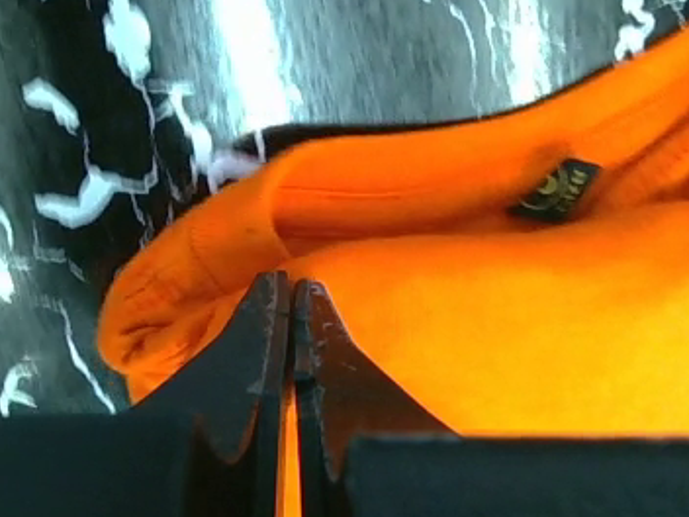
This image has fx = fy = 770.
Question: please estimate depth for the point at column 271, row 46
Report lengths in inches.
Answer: Depth: 5.9 inches.

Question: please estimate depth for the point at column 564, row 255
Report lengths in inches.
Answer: Depth: 6.5 inches.

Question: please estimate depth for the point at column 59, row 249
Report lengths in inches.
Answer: Depth: 6.1 inches.

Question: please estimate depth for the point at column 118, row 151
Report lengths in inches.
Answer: Depth: 5.9 inches.

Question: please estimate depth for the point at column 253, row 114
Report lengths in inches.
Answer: Depth: 6.1 inches.

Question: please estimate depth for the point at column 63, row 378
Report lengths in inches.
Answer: Depth: 6.6 inches.

